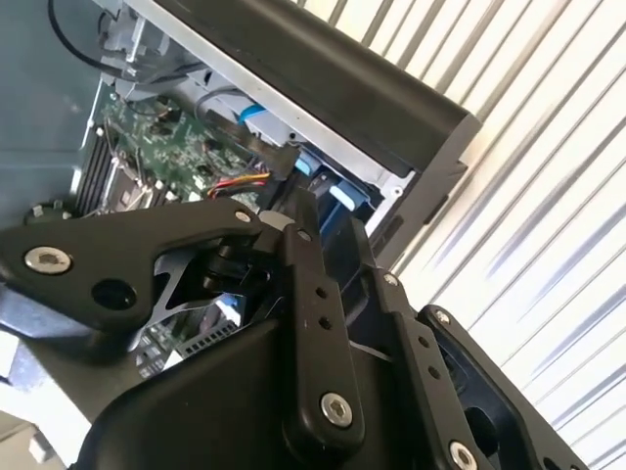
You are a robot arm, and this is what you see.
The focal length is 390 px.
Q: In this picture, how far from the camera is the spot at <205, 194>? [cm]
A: Looks like 42.8 cm.
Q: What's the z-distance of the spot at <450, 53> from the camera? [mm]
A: It's about 317 mm away.
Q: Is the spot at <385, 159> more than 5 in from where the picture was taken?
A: Yes.
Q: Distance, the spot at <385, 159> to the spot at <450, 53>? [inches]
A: It comes to 7.8 in.
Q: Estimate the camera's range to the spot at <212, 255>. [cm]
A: Approximately 10.3 cm.
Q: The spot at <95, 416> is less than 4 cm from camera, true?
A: No.
